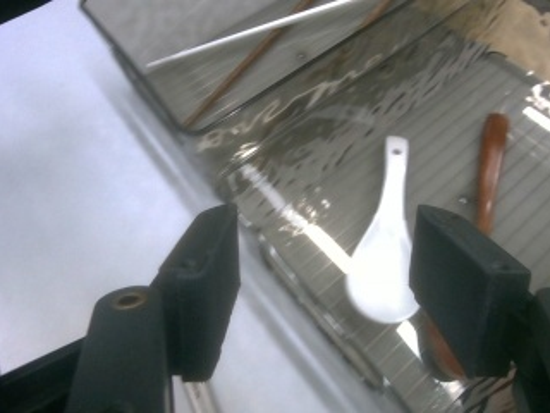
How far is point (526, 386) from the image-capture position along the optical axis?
0.064m

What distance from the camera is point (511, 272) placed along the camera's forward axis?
0.067 metres

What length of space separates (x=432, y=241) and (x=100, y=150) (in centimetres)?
27.6

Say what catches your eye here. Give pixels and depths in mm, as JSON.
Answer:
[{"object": "brown wooden spoon", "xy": [490, 162], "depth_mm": 242}]

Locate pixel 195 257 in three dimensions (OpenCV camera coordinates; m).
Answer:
(-0.016, 0.010, 0.075)

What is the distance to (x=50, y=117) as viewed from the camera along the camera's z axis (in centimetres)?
31.6

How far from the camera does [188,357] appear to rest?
0.072 m

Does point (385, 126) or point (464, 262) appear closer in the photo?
point (464, 262)

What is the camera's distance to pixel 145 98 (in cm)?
31.3

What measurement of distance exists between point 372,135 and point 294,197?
2.81 inches

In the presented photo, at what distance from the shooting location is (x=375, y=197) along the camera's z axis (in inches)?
9.85

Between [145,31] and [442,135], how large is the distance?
0.243 metres

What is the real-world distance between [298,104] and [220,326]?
0.524ft

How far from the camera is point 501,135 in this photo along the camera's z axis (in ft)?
0.819

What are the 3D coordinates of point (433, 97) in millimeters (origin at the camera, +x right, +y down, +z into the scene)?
(123, -84, 282)

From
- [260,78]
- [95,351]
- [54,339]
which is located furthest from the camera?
[260,78]

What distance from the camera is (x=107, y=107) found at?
0.316 meters

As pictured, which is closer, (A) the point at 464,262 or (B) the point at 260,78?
(A) the point at 464,262
